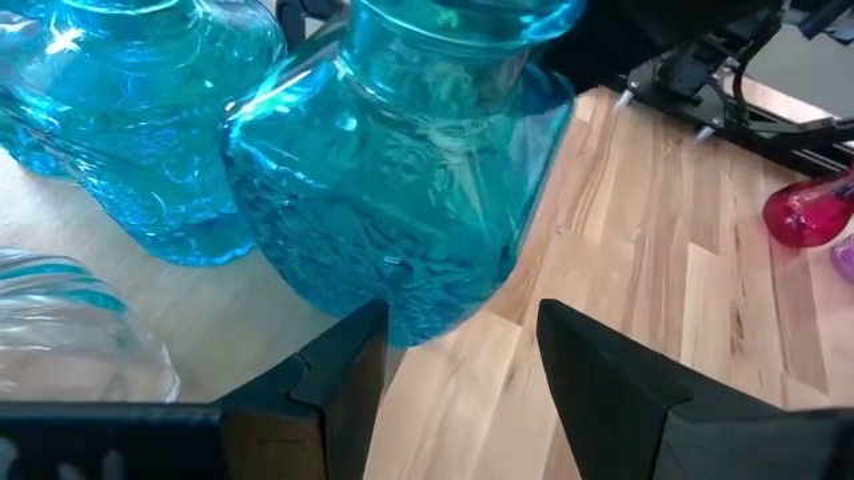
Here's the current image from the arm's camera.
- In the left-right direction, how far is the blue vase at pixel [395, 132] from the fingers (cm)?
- Should be 1.7 centimetres left.
